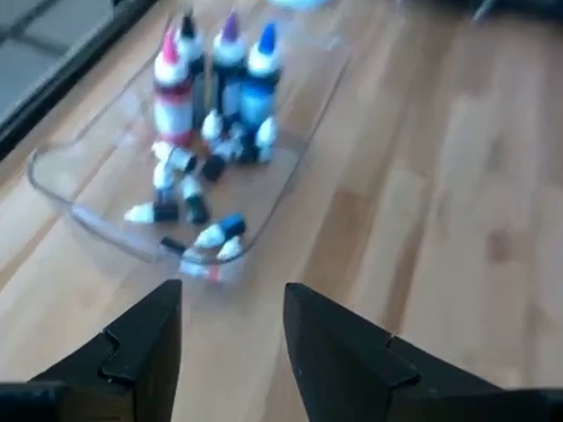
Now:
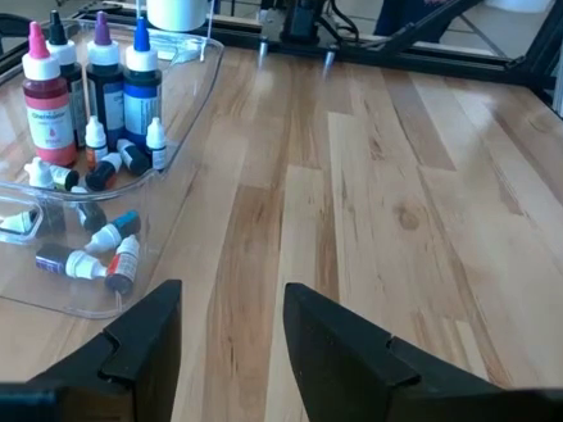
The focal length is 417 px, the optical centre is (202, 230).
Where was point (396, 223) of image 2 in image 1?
[487, 253]
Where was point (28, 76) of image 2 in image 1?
[160, 79]
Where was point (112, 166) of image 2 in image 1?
[223, 160]
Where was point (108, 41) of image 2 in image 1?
[234, 39]
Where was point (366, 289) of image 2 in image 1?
[429, 321]
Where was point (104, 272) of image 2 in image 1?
[207, 270]
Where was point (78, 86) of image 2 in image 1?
[202, 77]
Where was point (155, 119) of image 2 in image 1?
[269, 118]
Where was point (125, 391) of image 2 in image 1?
on the gripper
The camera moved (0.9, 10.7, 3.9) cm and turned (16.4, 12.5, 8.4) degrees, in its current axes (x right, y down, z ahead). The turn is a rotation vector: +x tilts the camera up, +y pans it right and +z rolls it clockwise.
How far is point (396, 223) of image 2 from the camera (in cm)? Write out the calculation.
Same point in image 1: (487, 253)
Lens distortion: small
Without the rotation = (487, 253) rotated by (-16.4, -12.5, -8.4) degrees = (386, 334)
Disparity in y = 334 − 223 = 111 px
Pixels from centre = 334 − 230 = 104 px
Depth = (focal length × move down − pixels from centre × move ahead) / disparity = (417 × 10.7 − 104 × 3.9) / 111 = (4461.9 − 405.6) / 111 = 4056.3 / 111 = 36.5 cm
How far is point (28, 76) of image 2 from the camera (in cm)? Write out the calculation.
Same point in image 1: (160, 79)
Lens distortion: small
Without the rotation = (160, 79) rotated by (-16.4, -12.5, -8.4) degrees = (56, 215)
Disparity in y = 215 − 76 = 139 px
Pixels from centre = 215 − 230 = -15 px
Depth = (focal length × move down − pixels from centre × move ahead) / disparity = (417 × 10.7 − (-15) × 3.9) / 139 = (4461.9 − (-58.5)) / 139 = 4520.4 / 139 = 32.5 cm
